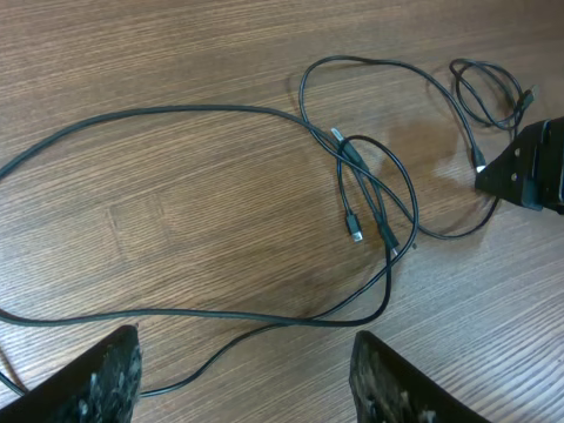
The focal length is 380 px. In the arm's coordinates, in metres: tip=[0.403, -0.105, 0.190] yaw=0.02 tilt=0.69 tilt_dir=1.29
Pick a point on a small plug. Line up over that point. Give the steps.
Small plug: pixel (353, 223)
Spot straight below the gripper: (188, 310)
Error right in the picture: about 0.141 m
Error up in the picture: about 0.071 m
Picture right, in the arm's axes = (cos(yaw), sin(yaw)) = (cos(0.02), sin(0.02)) = (1.000, 0.020)
Picture up, in the arm's axes = (-sin(yaw), cos(yaw)) = (-0.020, 1.000)
Move = error right * picture right + error up * picture up = 0.141 * (1.000, 0.020) + 0.071 * (-0.020, 1.000) = (0.140, 0.074) m
Target = tip + move = (0.403, -0.105) + (0.140, 0.074) = (0.543, -0.031) m
Length of the move = sqrt(0.140^2 + 0.074^2) = 0.158 m
Lined up before the move (within 0.02 m)? 0.158 >= 0.02, so no
